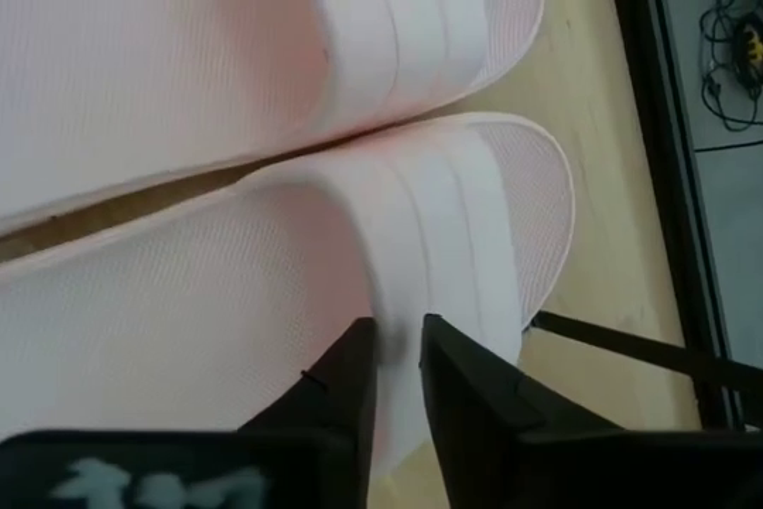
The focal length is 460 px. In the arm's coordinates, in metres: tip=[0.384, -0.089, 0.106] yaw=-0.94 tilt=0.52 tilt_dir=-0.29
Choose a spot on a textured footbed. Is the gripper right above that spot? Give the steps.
Textured footbed: pixel (150, 327)
Where the gripper would land: (389, 331)
Error right in the image ≈ -0.054 m
Error up in the image ≈ -0.003 m
Image right, in the arm's axes = (cos(yaw), sin(yaw)) = (cos(-0.94), sin(-0.94)) = (0.590, -0.808)
Image up, in the arm's axes = (-sin(yaw), cos(yaw)) = (0.808, 0.590)
Move = error right × image right + error up × image up = -0.054 × (0.590, -0.808) + (-0.003) × (0.808, 0.590) = (-0.034, 0.042) m
Target = tip + move = (0.384, -0.089) + (-0.034, 0.042) = (0.350, -0.047) m
Distance to move = √((-0.034)² + 0.042²) = 0.054 m
Lined up (within 0.02 m)? 0.054 ≥ 0.02, so no
